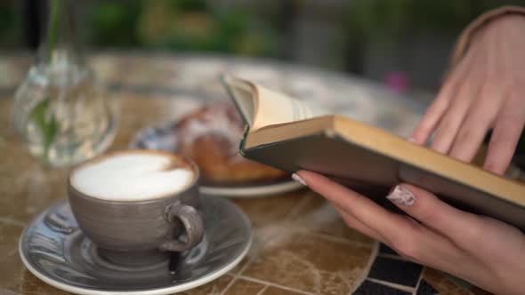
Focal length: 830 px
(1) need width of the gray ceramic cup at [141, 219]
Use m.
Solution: 0.09m
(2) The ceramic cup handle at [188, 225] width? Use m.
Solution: 0.03m
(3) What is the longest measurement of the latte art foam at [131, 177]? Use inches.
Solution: 4in
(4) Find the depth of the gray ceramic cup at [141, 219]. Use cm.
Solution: 60cm
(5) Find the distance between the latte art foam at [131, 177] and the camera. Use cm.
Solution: 63cm
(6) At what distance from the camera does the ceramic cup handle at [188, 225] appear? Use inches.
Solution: 24in
